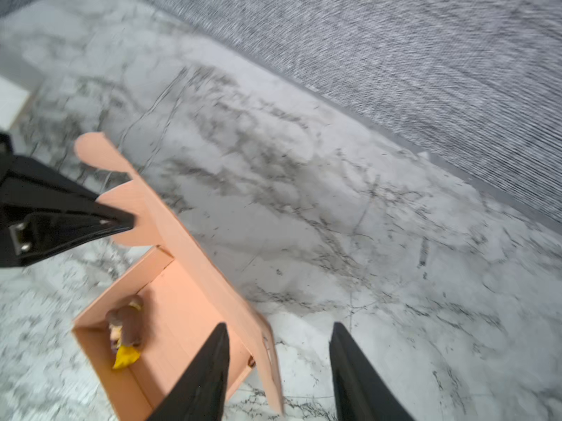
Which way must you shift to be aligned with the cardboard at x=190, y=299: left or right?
left

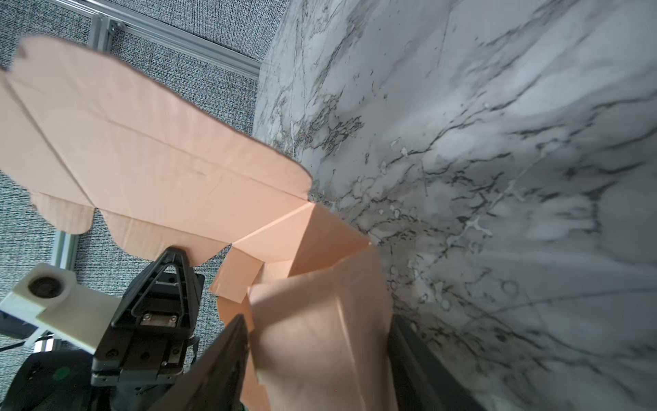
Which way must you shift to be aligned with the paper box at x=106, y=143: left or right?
left

